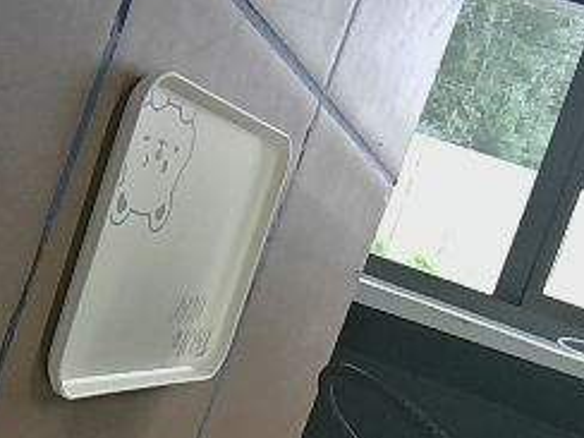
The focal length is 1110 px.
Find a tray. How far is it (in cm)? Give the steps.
Location: (190, 190)
Opposite edges: (126, 389), (219, 100)
Size in pixels = sqrt((219 - 126)^2 + (389 - 100)^2) = 304 px
True size: about 22.3 cm
Distance from the camera = focal length * true size / size in pixels = 1110 * 22.3 / 304 = 81.4 cm
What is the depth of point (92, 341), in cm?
75.5
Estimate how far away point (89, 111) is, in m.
0.646
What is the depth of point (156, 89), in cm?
71.2
